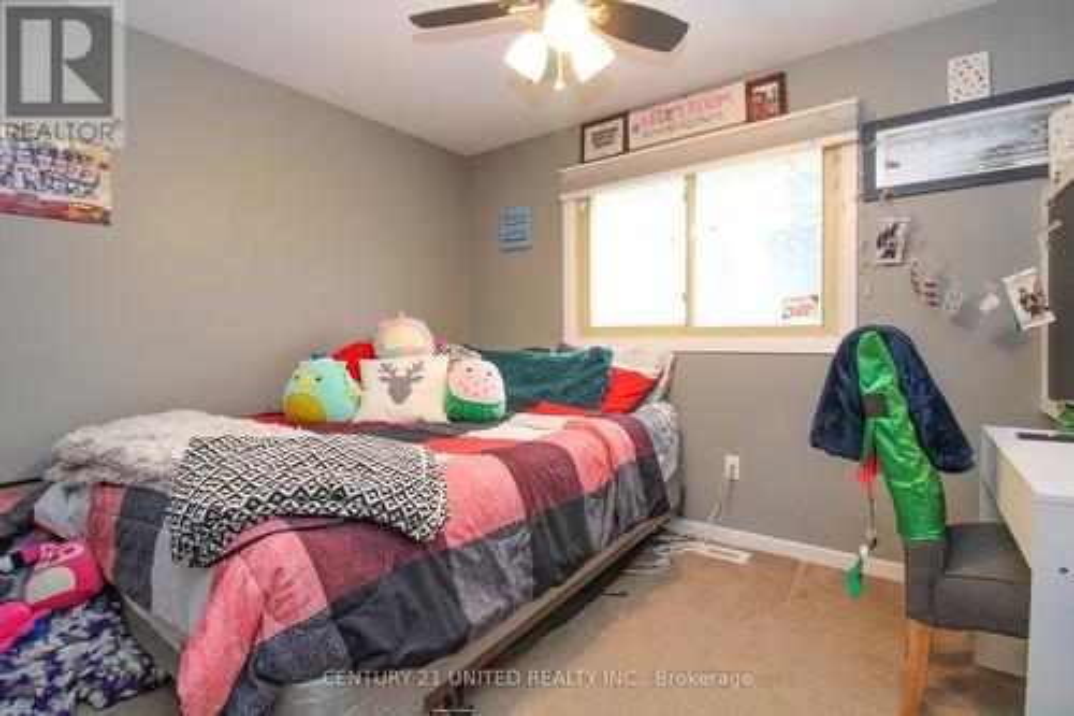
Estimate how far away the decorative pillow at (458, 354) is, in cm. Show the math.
Edge pixels: (435, 346), (481, 356)
Physical size ≈ 24.7 cm
Apparent size = √((481 - 435)² + (356 - 346)²) = 47 px
Focal length ≈ 530 px
Depth = focal length · physical size / apparent size = 530 · 24.7 / 47 = 278.5 cm
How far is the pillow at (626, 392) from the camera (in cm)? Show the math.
Edge pixels: (610, 374), (658, 383)
Physical size ≈ 24.4 cm
Apparent size = √((658 - 610)² + (383 - 374)²) = 49 px
Depth = focal length · physical size / apparent size = 530 · 24.4 / 49 = 263.9 cm
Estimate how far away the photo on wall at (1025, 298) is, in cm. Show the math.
Edge pixels: (1019, 270), (1038, 327)
Physical size ≈ 20.1 cm
Apparent size = √((1038 - 1019)² + (327 - 270)²) = 60 px
Depth = focal length · physical size / apparent size = 530 · 20.1 / 60 = 177.6 cm
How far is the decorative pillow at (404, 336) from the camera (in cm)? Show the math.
Edge pixels: (372, 339), (435, 339)
Physical size ≈ 32.0 cm
Apparent size = 435 - 372 = 63 px
Depth = focal length · physical size / apparent size = 530 · 32.0 / 63 = 269.2 cm
